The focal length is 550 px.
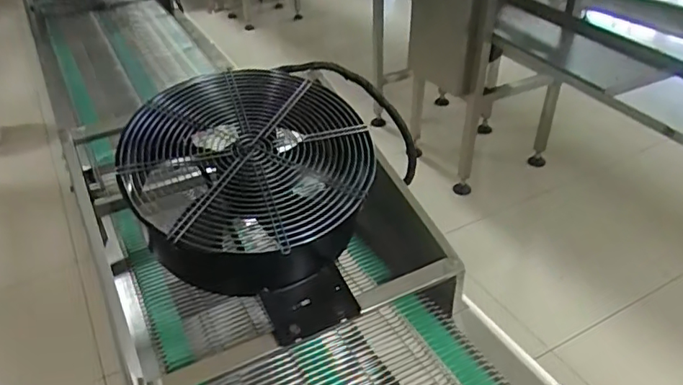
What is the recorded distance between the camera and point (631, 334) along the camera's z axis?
182.8 centimetres

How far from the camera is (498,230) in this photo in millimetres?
2140

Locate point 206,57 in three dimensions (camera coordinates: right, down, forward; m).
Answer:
(-0.452, -0.452, 1.846)

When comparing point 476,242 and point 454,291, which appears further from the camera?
point 476,242

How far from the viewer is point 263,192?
0.739 m

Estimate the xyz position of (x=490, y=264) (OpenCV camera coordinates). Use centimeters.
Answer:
(52.5, 25.4, 194.0)

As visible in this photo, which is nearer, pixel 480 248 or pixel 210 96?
pixel 210 96

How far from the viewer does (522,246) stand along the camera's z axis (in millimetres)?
2066

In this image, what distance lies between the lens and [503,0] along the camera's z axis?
87.62 inches

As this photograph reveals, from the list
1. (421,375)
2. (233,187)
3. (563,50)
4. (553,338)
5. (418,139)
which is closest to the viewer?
(233,187)

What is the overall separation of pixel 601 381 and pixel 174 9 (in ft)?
6.421

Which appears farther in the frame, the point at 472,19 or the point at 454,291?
the point at 472,19

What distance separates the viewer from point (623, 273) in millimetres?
2070

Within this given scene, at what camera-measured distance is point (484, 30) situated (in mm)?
2111

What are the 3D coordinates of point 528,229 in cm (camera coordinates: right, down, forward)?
(72.3, 14.3, 213.4)

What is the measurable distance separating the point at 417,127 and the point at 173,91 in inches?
87.71

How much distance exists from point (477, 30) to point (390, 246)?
45.14 inches

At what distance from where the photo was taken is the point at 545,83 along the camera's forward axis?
94.26 inches

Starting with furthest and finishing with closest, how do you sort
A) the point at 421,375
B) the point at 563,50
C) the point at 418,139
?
the point at 418,139, the point at 563,50, the point at 421,375

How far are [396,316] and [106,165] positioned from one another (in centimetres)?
79.1

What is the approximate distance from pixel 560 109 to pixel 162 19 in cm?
171.4

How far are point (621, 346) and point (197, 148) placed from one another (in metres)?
1.603

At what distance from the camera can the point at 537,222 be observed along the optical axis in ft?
7.076
